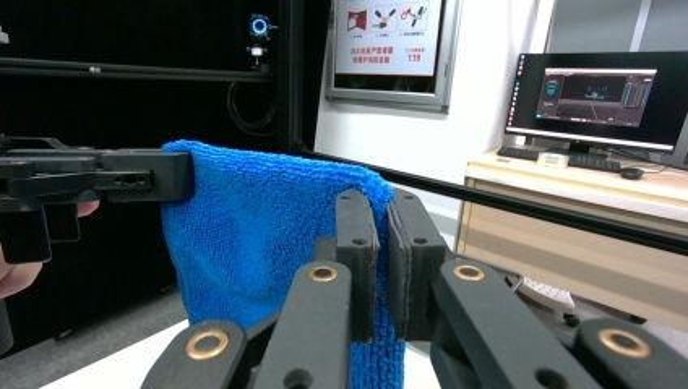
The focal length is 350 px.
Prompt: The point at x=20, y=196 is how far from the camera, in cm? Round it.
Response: 14 cm

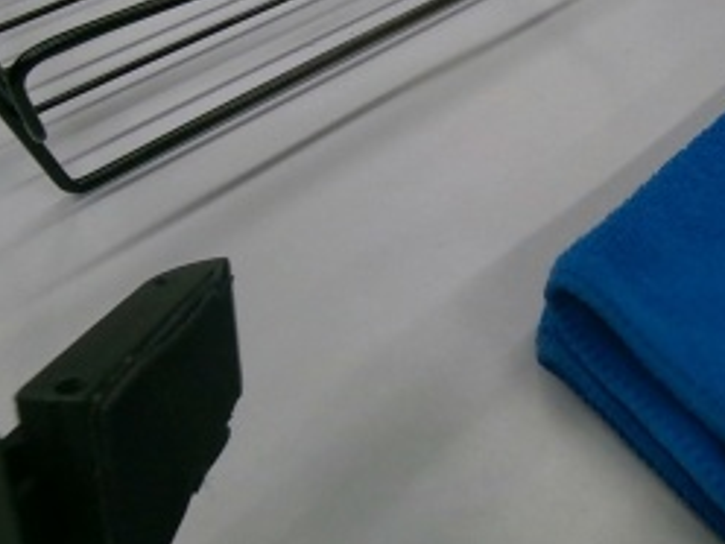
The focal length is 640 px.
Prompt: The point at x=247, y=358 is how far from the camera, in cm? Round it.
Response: 17 cm

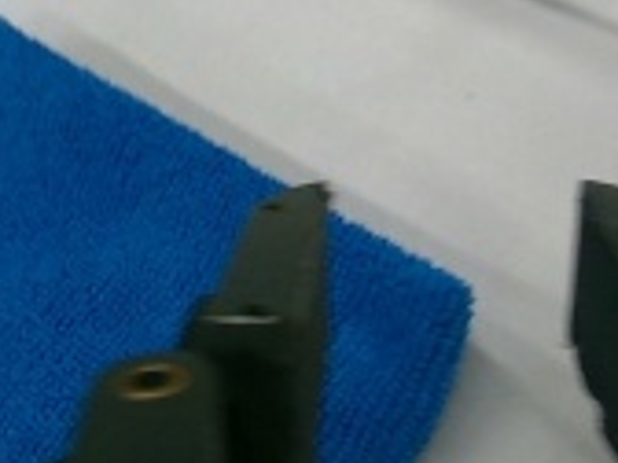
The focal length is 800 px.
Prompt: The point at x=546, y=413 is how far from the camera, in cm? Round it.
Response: 13 cm

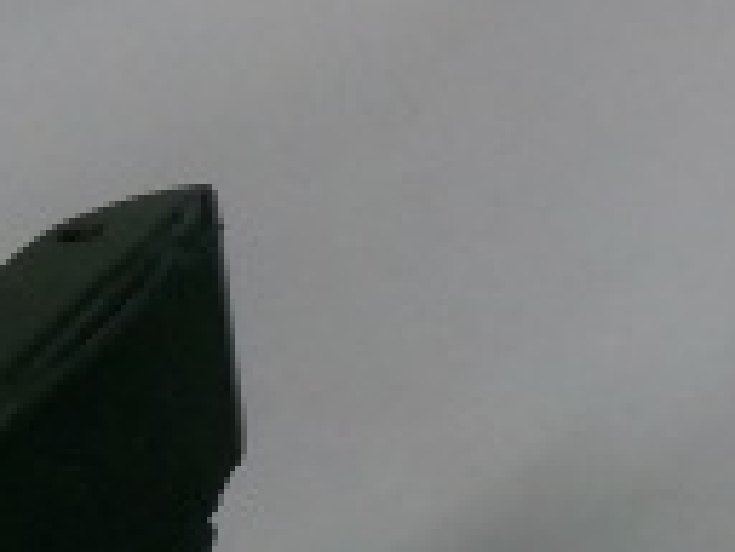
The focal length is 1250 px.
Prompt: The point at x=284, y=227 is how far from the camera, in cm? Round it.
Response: 17 cm

